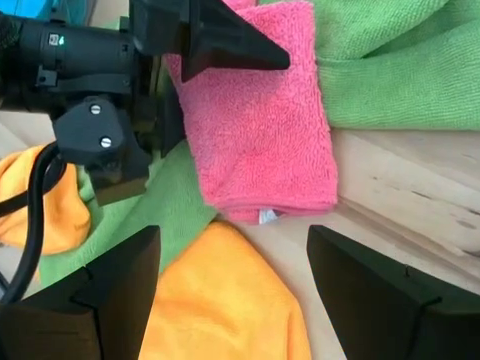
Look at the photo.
Does steering the gripper right carry it toward the pink towel at <256, 128>?
(A) Yes (B) No
A
gripper needs to back off from the green towel at <425, 59> — up or down in the frame?
(A) down (B) up
A
For lining up with the green towel at <425, 59>, which lateral direction is correct for the gripper?
(A) right (B) left
A
